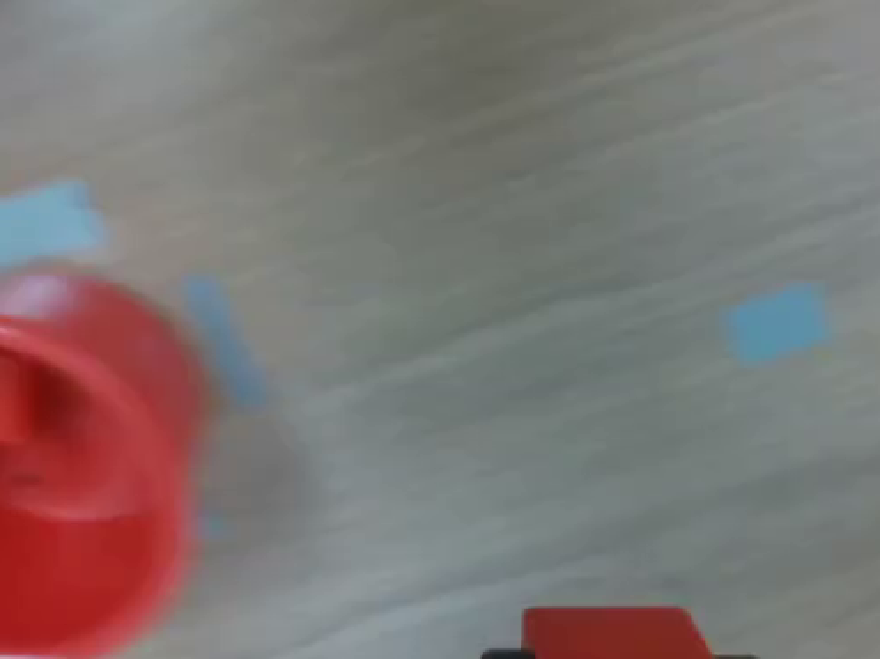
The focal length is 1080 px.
How far does the small blue tape scrap at (779,323) lie from the point of view of this shot? (Unit: centimetres) -> 32.3 centimeters from the camera.
From this photo, how wide is the small blue tape scrap at (779,323)? (Unit: centimetres) -> The small blue tape scrap at (779,323): about 2.0 centimeters.
Need to know how long the small blue tape scrap at (779,323) is before moving on. (Unit: centimetres) -> 2.9 centimeters, roughly.
